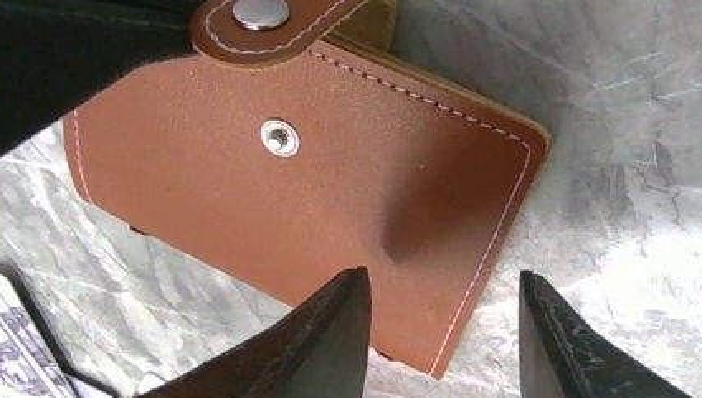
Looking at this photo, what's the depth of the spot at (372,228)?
~14.8 cm.
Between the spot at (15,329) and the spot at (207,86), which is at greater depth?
The spot at (15,329).
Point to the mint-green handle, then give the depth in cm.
I can't tell, because I don't see any mint-green handle.
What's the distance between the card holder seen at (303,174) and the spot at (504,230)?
~4.2 cm.
